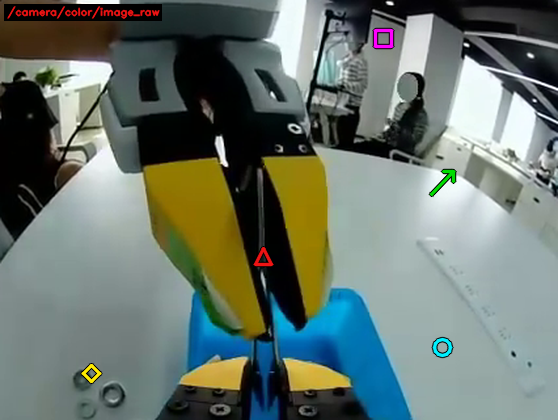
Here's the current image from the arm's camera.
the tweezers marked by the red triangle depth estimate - 7.6 centimetres
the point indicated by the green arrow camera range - 264.6 centimetres
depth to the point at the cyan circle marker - 21.7 centimetres
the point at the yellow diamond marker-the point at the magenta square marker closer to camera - the point at the yellow diamond marker
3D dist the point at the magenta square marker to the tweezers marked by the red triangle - 473.8 centimetres
